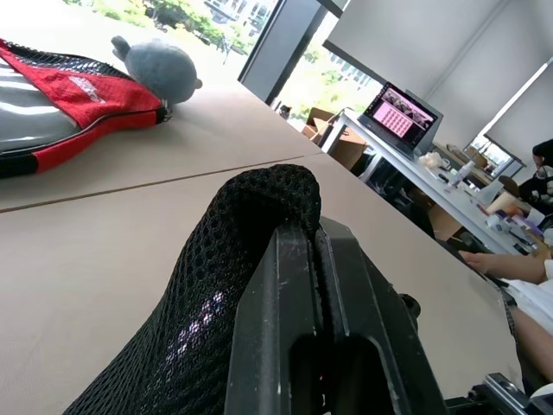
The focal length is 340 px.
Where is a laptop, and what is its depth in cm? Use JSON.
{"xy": [396, 117], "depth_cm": 109.4}
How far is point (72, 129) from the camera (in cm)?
24.7
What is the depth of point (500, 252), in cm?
101.1
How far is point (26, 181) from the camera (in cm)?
20.9
